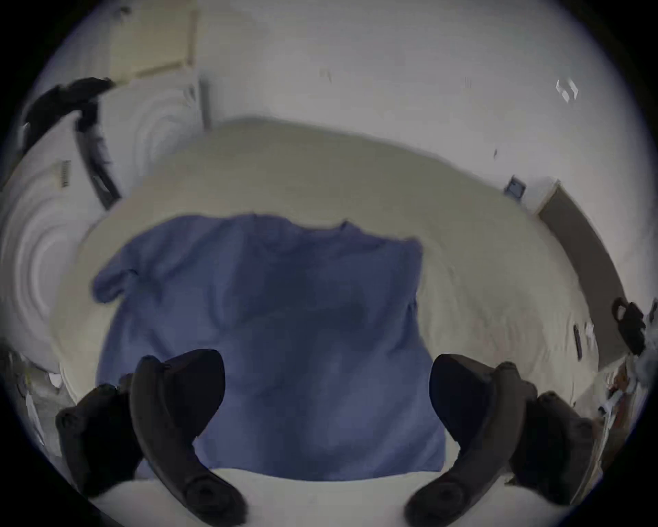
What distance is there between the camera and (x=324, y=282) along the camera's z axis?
0.256m

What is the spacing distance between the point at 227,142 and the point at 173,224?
0.349m

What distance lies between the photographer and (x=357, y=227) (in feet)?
1.054

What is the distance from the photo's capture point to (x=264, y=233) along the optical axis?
0.930 ft

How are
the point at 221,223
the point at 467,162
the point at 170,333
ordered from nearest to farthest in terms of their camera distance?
the point at 170,333, the point at 221,223, the point at 467,162

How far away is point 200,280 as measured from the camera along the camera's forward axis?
22.4cm

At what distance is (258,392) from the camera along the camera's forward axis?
16.7 centimetres

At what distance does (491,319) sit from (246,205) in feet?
1.599

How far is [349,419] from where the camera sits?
168mm

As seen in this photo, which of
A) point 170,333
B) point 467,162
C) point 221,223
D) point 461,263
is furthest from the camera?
point 467,162

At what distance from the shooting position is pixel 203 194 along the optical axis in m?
0.314

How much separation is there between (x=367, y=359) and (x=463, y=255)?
0.963ft

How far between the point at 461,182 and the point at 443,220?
397mm

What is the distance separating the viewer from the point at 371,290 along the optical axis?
0.261 m

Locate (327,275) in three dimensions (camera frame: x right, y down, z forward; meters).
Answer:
(-0.003, 0.015, 0.262)

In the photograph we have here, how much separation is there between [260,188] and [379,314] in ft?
0.997

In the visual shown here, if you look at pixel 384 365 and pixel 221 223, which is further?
pixel 221 223

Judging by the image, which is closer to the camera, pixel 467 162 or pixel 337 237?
pixel 337 237

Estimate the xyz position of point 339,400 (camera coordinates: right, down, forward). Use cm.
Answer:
(1.1, 14.9, 17.9)

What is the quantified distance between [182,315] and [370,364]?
0.239 m

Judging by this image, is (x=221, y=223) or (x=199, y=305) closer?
(x=199, y=305)

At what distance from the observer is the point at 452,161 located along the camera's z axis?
0.793m

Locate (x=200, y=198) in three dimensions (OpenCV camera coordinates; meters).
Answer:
(-0.245, -0.126, 0.307)
